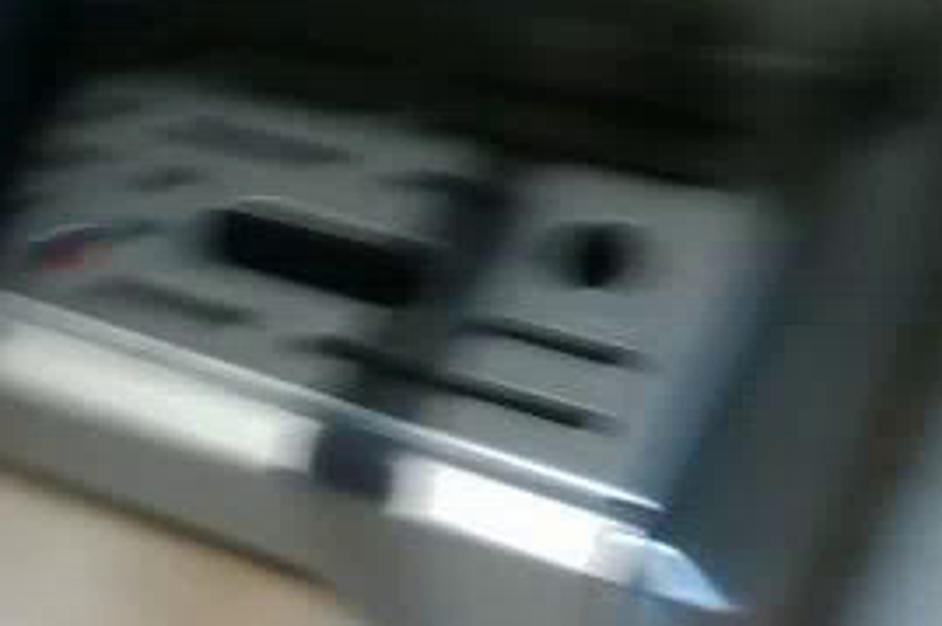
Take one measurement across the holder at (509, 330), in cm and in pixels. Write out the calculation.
Physical size ≈ 19.5 cm
Opposite edges: (52, 125), (885, 463)
Size in the image = sqrt((885 - 52)^2 + (463 - 125)^2) = 899 px
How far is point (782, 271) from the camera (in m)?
0.410
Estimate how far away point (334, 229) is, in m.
0.446
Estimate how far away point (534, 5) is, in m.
0.469
